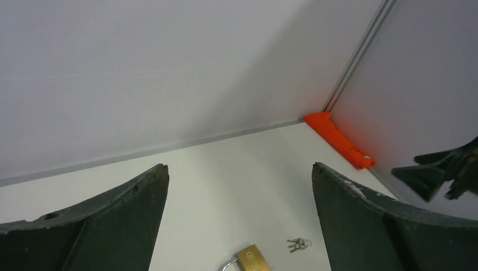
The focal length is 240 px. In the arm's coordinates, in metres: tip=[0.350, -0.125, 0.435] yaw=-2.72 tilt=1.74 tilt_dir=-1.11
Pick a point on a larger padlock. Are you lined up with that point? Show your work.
Larger padlock: pixel (249, 258)
Going straight down, the gripper lands: below the image
Error right in the image: about 0.106 m
Error up in the image: about 0.122 m
Image right, in the arm's axes = (cos(yaw), sin(yaw)) = (cos(-2.72), sin(-2.72)) = (-0.912, -0.409)
Image up, in the arm's axes = (-sin(yaw), cos(yaw)) = (0.409, -0.912)
Move = error right * image right + error up * image up = 0.106 * (-0.912, -0.409) + 0.122 * (0.409, -0.912) = (-0.047, -0.155) m
New position = tip + move = (0.350, -0.125) + (-0.047, -0.155) = (0.303, -0.280) m
Distance to move = sqrt((-0.047)^2 + (-0.155)^2) = 0.162 m
Lined up (within 0.02 m)? 0.162 >= 0.02, so no
